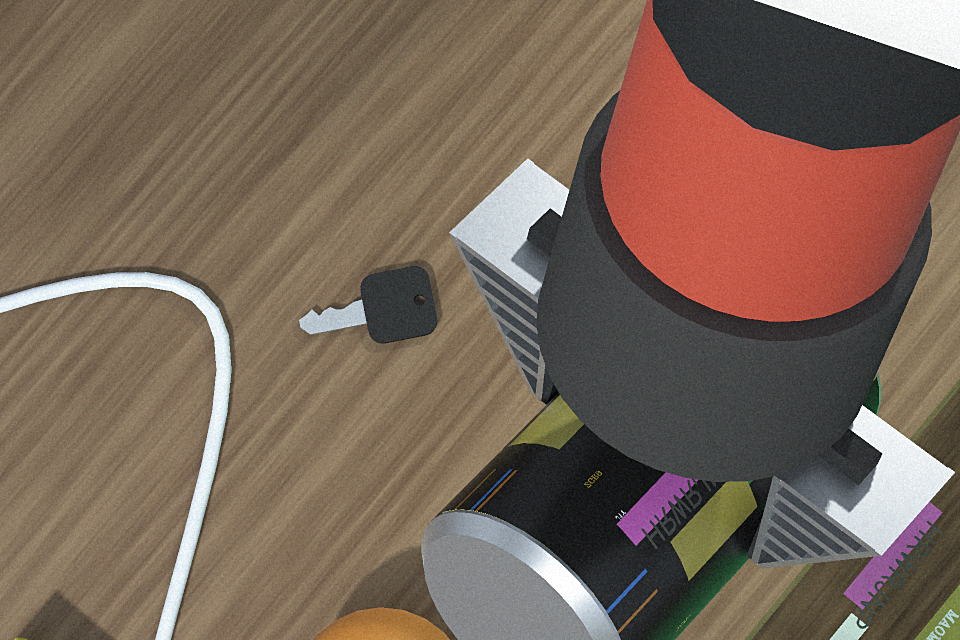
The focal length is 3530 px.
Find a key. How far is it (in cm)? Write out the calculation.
Pixel: (383, 308)
Opposite edges: (300, 324), (432, 298)
Span in pixels = √((432 − 300)² + (324 − 298)²) = 135 px
Actual span ≈ 4.7 cm
Depth = focal length × actual span ÷ span in pixels = 3530 × 4.7 ÷ 135 = 122.9 cm
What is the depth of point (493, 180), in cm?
124.2
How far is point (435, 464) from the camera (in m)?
1.231
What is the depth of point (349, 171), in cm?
124.2
